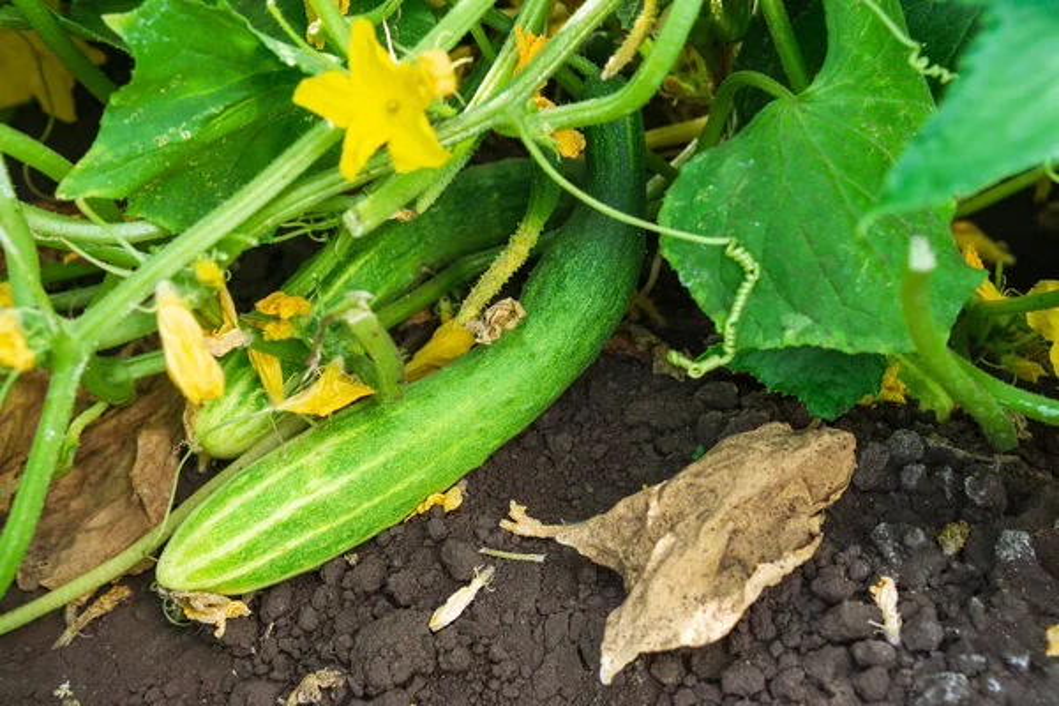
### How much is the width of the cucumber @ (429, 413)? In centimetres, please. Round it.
4

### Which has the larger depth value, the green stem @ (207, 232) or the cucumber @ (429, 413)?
cucumber

